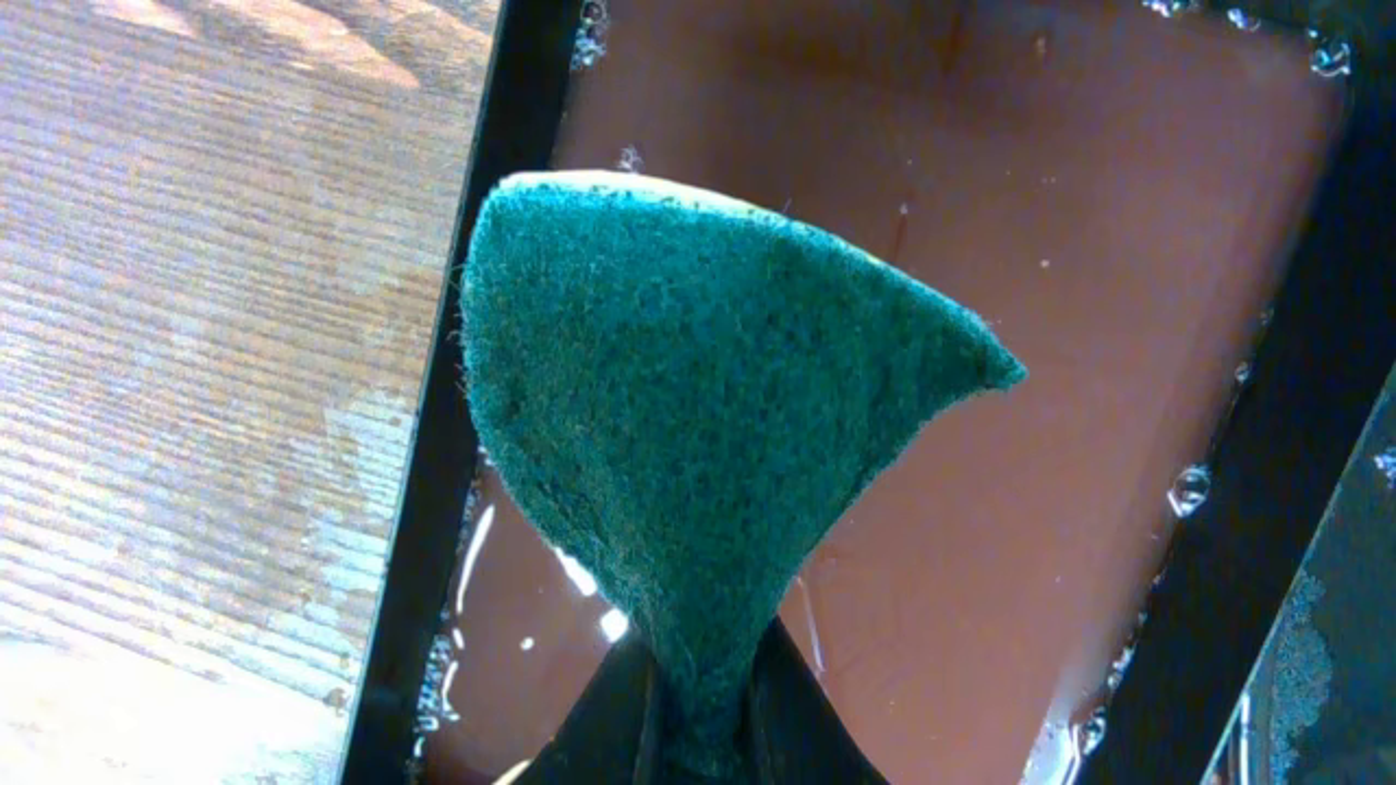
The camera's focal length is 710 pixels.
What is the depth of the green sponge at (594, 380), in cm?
8.1
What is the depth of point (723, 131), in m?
0.172
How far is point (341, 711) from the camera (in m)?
0.211
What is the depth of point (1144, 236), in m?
0.168
